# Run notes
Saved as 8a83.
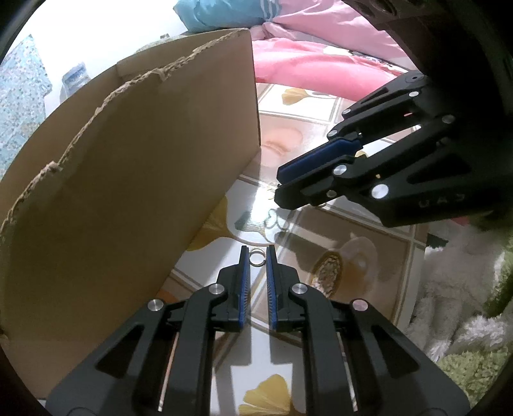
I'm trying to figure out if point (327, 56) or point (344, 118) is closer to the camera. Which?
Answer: point (344, 118)
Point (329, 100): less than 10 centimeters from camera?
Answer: No.
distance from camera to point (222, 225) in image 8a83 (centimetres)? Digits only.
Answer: 14.5
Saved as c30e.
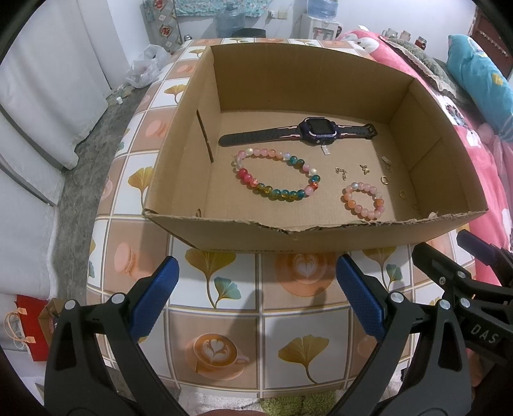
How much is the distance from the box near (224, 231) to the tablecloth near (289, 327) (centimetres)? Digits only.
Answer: 13.2
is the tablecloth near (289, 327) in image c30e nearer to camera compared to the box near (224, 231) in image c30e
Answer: No.
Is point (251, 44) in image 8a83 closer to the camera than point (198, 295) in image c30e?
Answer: Yes.
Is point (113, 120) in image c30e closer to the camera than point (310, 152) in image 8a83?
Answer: No.
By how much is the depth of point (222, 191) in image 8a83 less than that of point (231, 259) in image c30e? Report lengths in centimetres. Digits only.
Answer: 3.8
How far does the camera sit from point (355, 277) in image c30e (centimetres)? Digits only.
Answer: 8.2
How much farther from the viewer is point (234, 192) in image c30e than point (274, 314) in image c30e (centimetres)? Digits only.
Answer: 5.1
